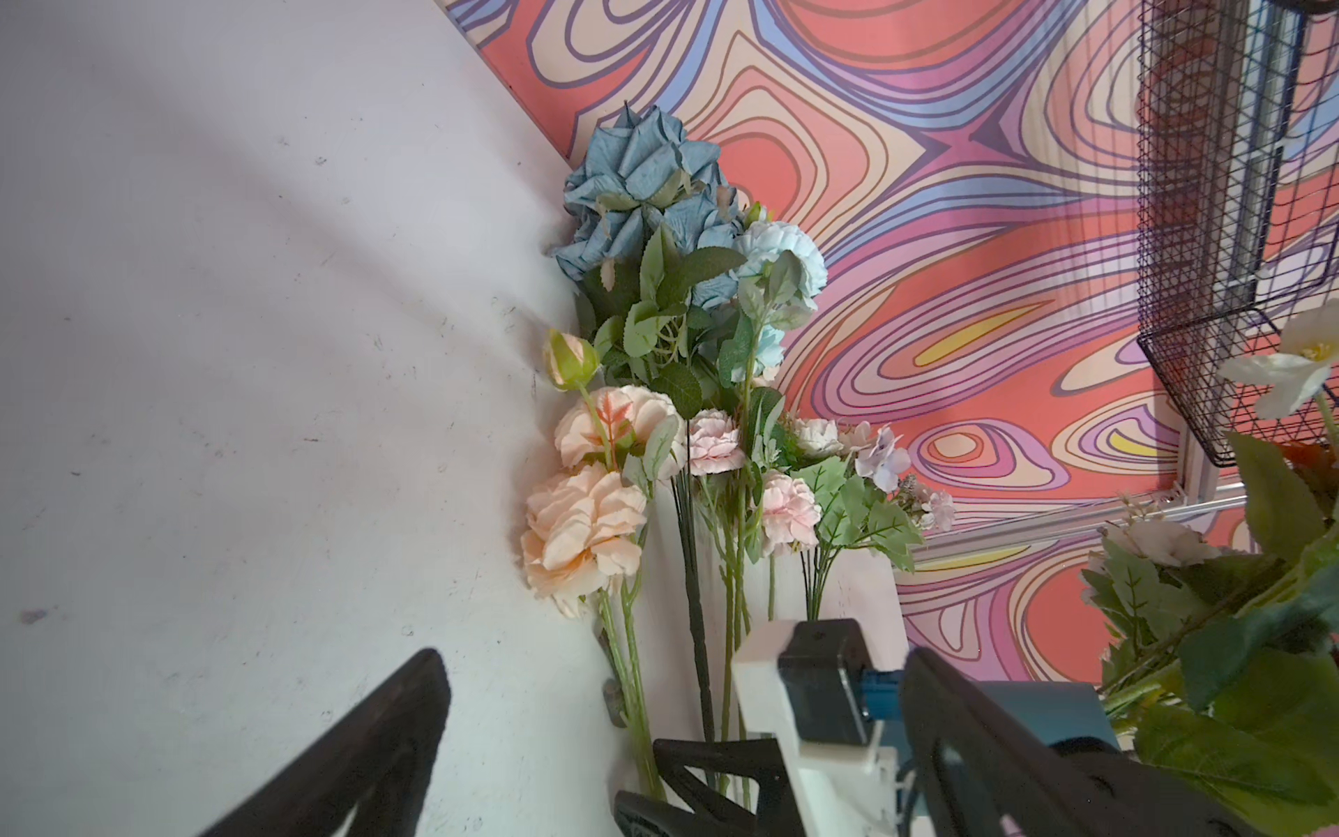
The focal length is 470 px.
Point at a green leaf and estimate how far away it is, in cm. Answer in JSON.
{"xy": [681, 381], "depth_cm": 30.2}
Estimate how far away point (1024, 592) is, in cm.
78.5
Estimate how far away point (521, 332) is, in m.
0.287
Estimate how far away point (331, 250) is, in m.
0.208
